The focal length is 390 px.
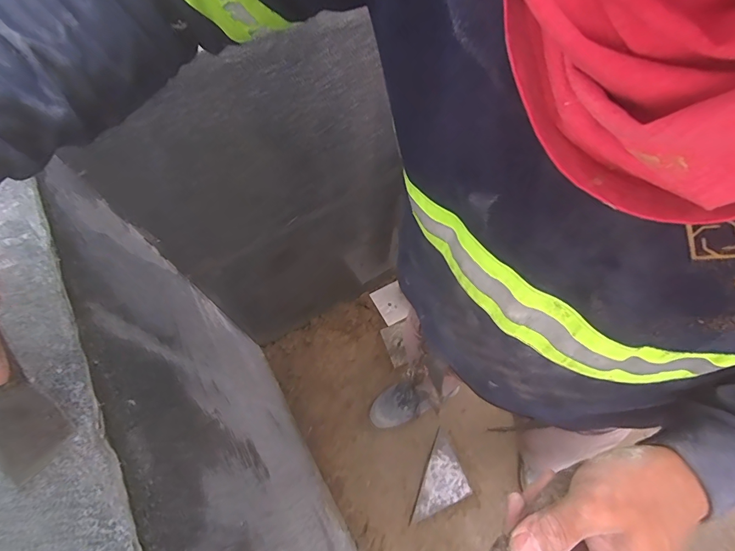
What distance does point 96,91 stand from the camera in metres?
0.26

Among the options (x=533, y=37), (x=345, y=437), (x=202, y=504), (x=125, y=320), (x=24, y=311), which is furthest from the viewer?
(x=345, y=437)

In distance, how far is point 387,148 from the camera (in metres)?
0.88

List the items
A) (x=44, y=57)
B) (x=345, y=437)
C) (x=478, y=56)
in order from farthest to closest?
(x=345, y=437) > (x=44, y=57) > (x=478, y=56)

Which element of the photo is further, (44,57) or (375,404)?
(375,404)

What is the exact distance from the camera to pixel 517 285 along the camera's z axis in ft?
0.82

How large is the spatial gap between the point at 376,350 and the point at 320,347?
192 mm

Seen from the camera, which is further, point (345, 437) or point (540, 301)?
point (345, 437)

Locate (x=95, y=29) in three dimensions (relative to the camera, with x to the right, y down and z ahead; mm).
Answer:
(-169, -152, 244)

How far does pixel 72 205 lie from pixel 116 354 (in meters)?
0.21

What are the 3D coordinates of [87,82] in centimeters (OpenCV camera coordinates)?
(-17.7, -12.3, 24.9)

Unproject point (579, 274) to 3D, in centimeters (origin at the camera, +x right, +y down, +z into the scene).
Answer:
(11.9, 0.0, 22.1)

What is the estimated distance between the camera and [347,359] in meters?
1.35

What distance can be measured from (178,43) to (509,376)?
361 mm

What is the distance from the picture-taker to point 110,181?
55.5 centimetres

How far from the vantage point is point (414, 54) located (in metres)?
0.22

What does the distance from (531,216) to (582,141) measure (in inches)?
2.37

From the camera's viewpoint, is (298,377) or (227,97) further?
(298,377)

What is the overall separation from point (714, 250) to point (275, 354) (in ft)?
4.18

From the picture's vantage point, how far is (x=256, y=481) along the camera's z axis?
58.4 cm

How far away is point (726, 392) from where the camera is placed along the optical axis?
265 mm

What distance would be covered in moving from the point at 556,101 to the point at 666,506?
22.6 centimetres

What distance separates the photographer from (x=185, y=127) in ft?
1.84
